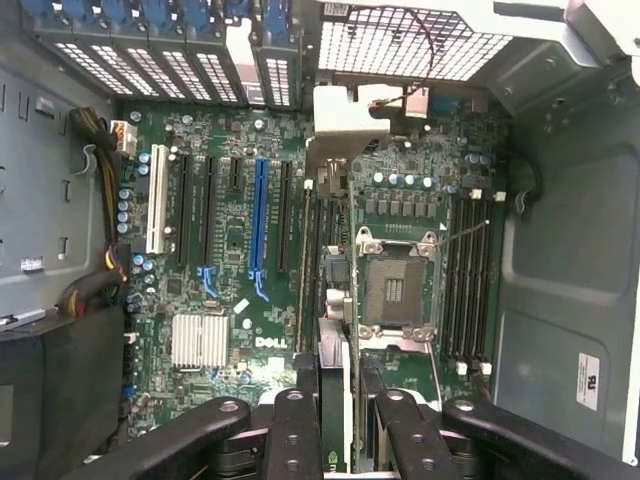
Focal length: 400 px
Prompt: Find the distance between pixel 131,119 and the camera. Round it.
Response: 32 centimetres

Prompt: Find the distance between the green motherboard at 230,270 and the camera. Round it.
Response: 32 centimetres

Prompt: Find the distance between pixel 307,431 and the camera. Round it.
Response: 9 centimetres

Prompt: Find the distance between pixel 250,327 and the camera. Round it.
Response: 33 centimetres

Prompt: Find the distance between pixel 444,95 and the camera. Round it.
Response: 31 centimetres

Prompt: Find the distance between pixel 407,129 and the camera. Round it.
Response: 33 centimetres

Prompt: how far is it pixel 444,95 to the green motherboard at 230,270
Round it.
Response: 22 centimetres

